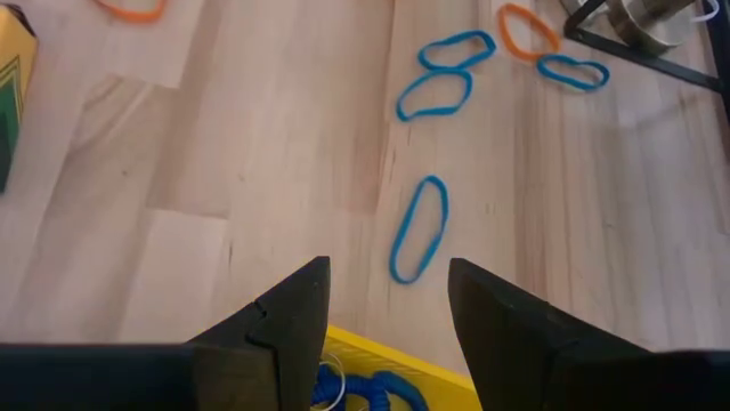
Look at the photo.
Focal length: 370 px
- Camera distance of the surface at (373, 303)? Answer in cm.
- 23.5 centimetres or so.
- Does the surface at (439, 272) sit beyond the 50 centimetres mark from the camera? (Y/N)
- N
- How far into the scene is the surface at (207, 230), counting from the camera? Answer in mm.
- Maybe 218 millimetres.
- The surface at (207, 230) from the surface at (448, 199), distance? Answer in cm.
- Just about 16.5 centimetres.
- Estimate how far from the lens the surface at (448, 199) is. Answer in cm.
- The surface at (448, 199) sits about 27.0 centimetres away.
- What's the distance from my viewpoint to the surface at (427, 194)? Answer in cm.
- About 26.6 centimetres.
